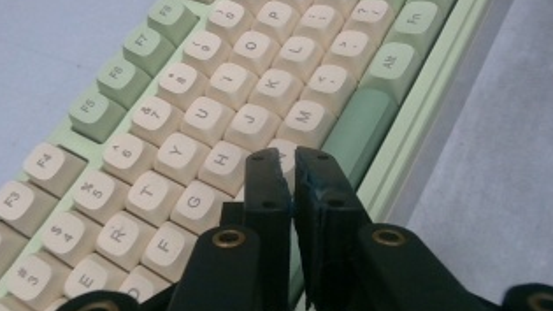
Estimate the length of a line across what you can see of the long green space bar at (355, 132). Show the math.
Physical span ~ 1.7 cm
Edges: (337, 122), (377, 144)
Span in the image = sqrt((377 - 337)**2 + (144 - 122)**2) = 46 px
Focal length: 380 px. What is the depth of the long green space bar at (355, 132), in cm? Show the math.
Distance from the camera = focal length * physical span / span in the image = 380 * 1.7 / 46 = 14.0 cm
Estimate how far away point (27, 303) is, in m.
0.132
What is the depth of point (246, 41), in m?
0.163
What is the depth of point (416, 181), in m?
0.152
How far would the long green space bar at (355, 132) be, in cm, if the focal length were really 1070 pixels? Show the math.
Distance from the camera = focal length * physical span / span in the image = 1070 * 1.7 / 46 = 39.5 cm
